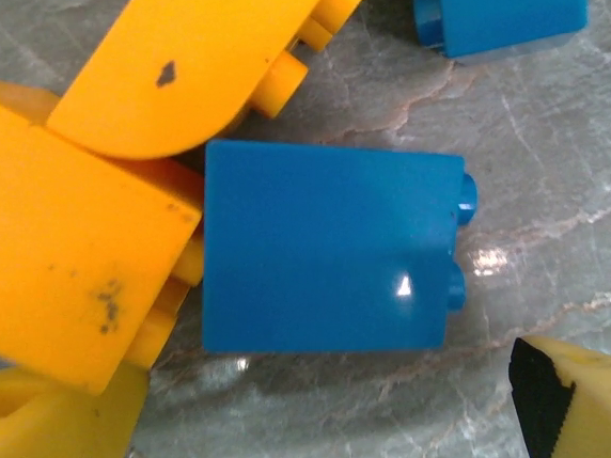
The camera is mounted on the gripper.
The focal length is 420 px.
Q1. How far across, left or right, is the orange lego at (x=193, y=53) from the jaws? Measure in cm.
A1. left 1.7

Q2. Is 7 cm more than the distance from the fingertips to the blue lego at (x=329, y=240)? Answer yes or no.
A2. yes

